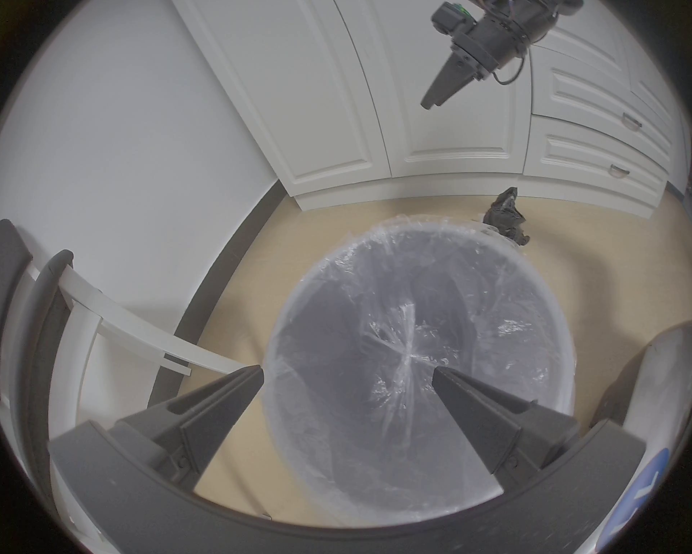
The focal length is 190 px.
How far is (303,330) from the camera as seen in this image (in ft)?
0.540

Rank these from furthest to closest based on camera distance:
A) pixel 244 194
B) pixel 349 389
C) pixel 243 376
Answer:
pixel 244 194 > pixel 349 389 > pixel 243 376

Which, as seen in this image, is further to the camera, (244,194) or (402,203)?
(244,194)

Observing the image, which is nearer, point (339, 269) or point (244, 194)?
point (339, 269)

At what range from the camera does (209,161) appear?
0.544 meters

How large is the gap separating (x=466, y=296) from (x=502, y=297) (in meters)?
0.040

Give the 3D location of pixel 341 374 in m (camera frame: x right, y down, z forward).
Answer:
(-0.004, 0.104, 0.184)

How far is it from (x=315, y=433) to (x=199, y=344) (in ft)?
2.146

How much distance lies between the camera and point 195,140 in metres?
0.468

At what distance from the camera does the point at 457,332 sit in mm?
202

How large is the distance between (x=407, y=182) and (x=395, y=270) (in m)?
0.471

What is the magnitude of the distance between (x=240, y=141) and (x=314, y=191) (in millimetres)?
455

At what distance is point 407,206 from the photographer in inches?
22.30

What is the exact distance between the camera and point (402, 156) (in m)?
0.462

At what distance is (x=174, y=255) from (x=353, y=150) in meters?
0.659

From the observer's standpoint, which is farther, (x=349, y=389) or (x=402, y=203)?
(x=402, y=203)

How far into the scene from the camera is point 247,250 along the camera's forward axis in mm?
762

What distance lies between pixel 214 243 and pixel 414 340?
740mm

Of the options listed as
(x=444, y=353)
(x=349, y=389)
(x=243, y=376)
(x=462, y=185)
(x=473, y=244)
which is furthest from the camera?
(x=462, y=185)

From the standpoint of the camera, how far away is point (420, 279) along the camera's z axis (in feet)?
0.656

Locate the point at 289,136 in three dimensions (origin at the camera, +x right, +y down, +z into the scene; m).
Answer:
(-0.176, -0.437, 0.482)

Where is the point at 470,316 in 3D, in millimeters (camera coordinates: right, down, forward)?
(138, 44, 181)

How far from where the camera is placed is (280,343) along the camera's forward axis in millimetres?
147
